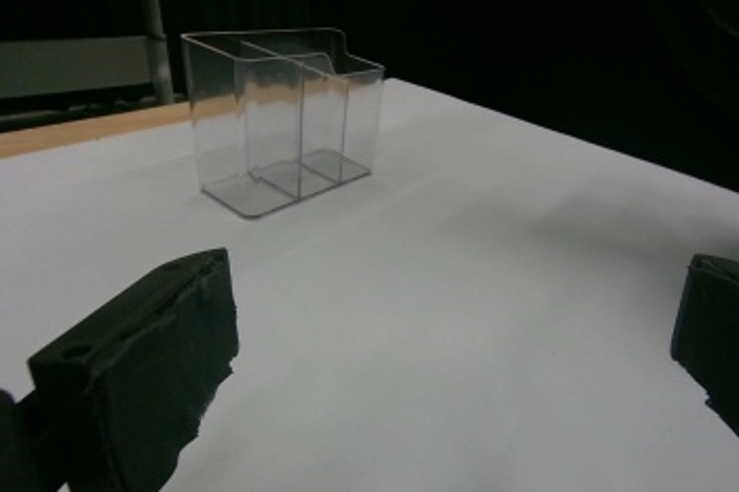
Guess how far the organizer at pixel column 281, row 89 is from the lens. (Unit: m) 0.273m.
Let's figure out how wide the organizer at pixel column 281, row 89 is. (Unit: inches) 5.2in.
